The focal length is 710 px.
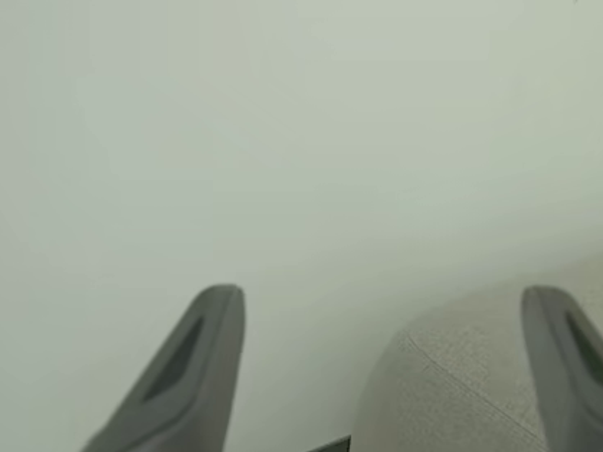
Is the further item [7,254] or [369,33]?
[369,33]

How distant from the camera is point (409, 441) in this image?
1.974ft

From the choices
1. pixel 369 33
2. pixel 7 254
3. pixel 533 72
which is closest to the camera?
pixel 7 254

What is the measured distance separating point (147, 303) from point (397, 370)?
27.3 centimetres

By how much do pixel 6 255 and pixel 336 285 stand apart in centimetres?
36.2

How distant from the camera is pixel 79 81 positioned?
643 millimetres

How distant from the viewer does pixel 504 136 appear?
90.4 centimetres

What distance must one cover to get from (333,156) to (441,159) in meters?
0.16

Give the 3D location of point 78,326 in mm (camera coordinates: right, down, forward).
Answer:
(-214, 98, 723)

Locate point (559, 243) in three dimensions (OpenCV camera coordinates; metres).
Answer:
(0.389, 0.029, 1.036)

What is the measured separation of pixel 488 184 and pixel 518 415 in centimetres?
46.5

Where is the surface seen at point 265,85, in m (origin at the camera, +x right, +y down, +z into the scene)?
(-0.035, -0.142, 0.725)

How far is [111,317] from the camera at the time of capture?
73.7cm

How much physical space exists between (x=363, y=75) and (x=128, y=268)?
1.039 ft

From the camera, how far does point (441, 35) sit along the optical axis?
0.80 metres

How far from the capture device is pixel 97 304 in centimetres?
72.4

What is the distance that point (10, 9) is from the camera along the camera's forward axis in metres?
0.60

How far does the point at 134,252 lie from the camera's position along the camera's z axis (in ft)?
2.37

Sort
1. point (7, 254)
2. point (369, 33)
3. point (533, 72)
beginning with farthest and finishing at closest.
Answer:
point (533, 72) → point (369, 33) → point (7, 254)

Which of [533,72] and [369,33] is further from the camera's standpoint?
[533,72]

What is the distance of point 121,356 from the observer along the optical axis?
2.482ft

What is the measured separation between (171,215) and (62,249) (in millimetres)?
105
